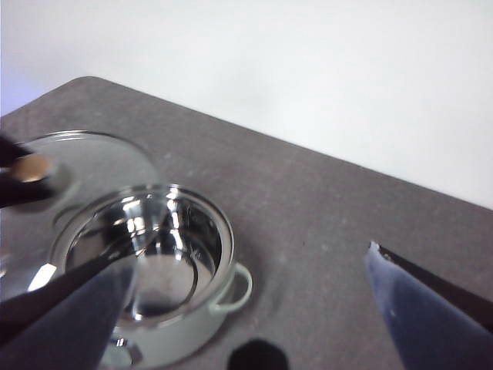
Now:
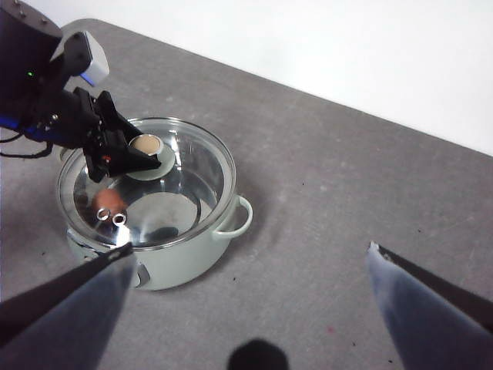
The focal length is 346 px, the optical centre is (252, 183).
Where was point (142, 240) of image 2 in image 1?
[135, 311]
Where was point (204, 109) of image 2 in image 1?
[202, 166]
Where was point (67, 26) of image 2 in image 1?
[66, 85]
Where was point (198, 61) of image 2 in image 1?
[196, 117]
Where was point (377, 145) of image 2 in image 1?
[377, 200]
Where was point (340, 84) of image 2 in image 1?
[336, 139]
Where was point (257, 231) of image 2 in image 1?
[257, 297]
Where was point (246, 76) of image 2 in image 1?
[243, 132]
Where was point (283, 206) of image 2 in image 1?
[283, 268]
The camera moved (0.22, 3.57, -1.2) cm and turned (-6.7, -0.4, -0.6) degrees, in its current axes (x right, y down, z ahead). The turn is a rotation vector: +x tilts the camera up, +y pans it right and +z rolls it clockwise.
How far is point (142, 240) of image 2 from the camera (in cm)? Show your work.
Match in image 1: (135, 311)
Lens distortion: small
Corrected for the turn = (135, 311) rotated by (6.7, 0.4, 0.6) degrees = (141, 265)
Disparity in y = 265 - 240 = 25 px
Pixels from centre = 265 - 183 = 82 px
Depth = (focal length * move down - pixels from centre * move ahead) / disparity = (346 * 3.57 - 82 * (-1.2)) / 25 = (1235.22 - (-98.4)) / 25 = 1333.62 / 25 = 53.3 cm
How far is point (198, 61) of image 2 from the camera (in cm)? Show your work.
Match in image 1: (196, 117)
Lens distortion: small
Corrected for the turn = (196, 117) rotated by (6.7, 0.4, 0.6) degrees = (198, 73)
Disparity in y = 73 - 61 = 12 px
Pixels from centre = 73 - 183 = -110 px
Depth = (focal length * move down - pixels from centre * move ahead) / disparity = (346 * 3.57 - (-110) * (-1.2)) / 12 = (1235.22 - 132) / 12 = 1103.22 / 12 = 91.9 cm
